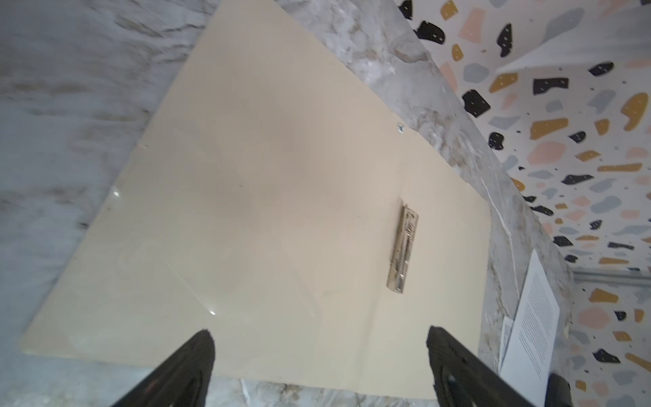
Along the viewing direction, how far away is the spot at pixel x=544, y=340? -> approx. 0.508 m
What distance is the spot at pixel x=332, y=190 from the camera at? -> approx. 0.239 m
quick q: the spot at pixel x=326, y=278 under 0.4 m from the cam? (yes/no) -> yes
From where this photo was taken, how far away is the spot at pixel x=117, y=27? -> approx. 0.159 m
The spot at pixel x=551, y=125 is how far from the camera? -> approx. 0.400 m
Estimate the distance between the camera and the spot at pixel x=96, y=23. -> approx. 0.153 m
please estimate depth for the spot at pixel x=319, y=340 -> approx. 0.218 m
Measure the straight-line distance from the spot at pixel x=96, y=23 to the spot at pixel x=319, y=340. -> approx. 0.284 m
